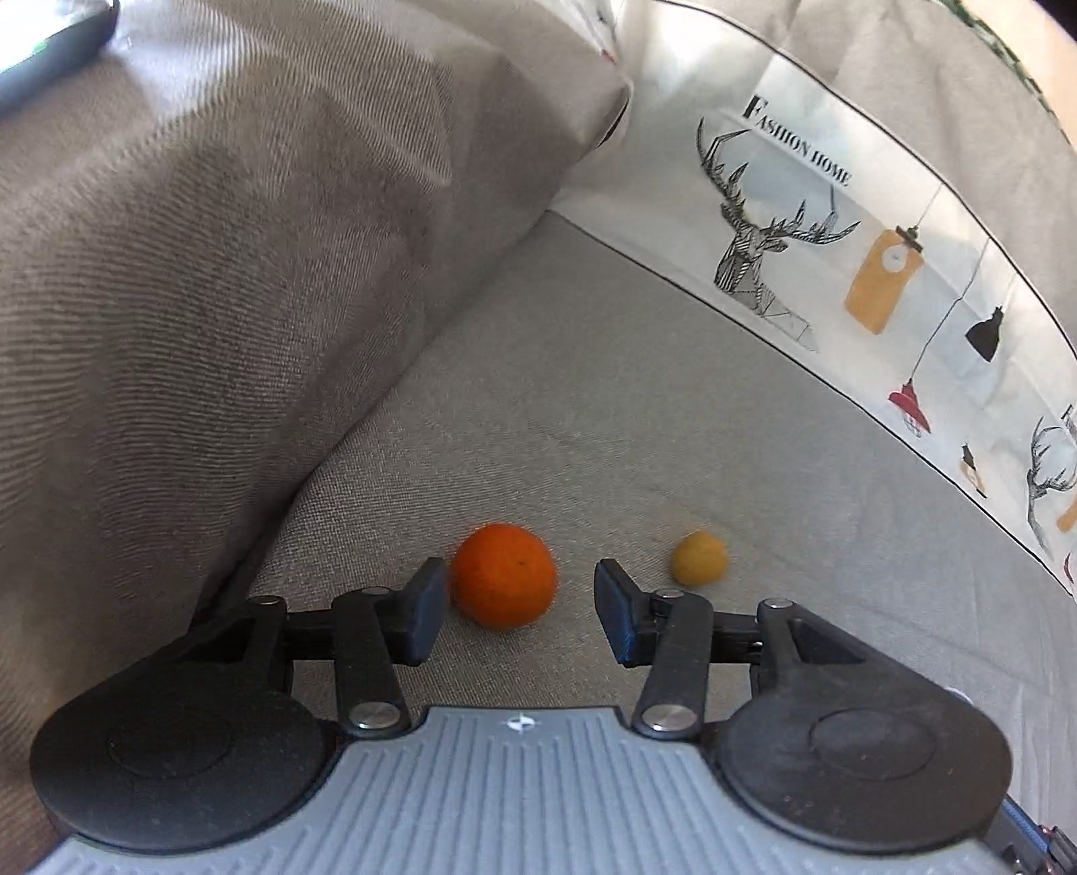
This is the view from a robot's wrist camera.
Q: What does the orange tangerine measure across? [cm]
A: approx. 4.1 cm
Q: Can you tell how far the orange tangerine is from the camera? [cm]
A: approx. 17.0 cm
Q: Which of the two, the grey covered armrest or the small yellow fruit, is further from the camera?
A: the small yellow fruit
